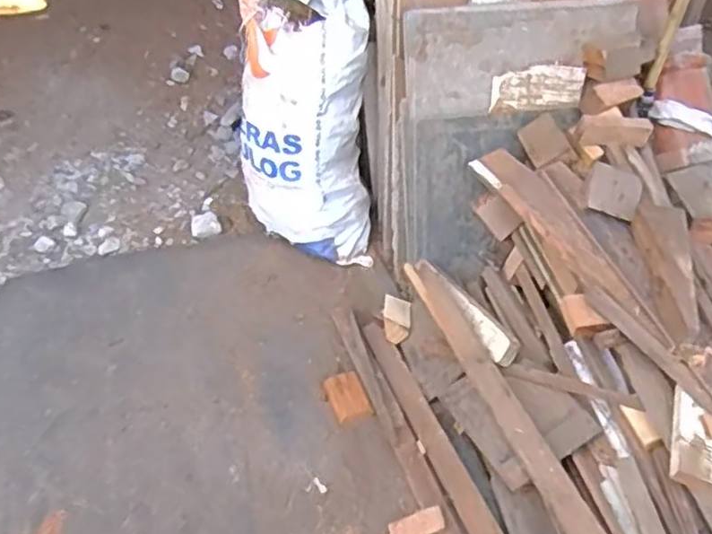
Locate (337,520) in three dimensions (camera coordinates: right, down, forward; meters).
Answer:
(-0.038, 0.525, 1.473)

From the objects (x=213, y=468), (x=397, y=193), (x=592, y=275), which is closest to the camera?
(x=592, y=275)

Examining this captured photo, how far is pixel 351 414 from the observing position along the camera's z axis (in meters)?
1.62

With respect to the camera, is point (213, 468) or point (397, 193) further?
point (397, 193)

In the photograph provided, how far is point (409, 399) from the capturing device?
1624mm

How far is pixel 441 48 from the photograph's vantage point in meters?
1.57

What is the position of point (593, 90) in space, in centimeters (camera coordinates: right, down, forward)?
(55.5, -41.5, 159.2)

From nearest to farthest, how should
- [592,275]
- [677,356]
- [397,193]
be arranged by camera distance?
1. [677,356]
2. [592,275]
3. [397,193]

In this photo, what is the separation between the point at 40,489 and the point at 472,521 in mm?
907

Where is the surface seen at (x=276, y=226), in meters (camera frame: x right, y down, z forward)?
(-0.219, -0.114, 1.908)

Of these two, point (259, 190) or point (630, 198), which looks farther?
point (259, 190)

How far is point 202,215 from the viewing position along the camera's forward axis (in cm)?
208.5

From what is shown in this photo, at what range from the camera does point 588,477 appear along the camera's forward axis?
141.1 centimetres

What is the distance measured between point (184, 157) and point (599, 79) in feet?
4.36

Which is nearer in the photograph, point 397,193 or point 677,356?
point 677,356

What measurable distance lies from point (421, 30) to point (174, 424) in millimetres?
1069

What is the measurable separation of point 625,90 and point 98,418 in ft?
4.69

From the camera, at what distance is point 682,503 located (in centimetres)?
122.0

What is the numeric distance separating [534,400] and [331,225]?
2.382 ft

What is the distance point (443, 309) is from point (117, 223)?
1067mm

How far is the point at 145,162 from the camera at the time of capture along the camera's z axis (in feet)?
7.30

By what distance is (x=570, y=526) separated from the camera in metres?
1.28

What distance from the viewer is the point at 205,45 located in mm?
2719
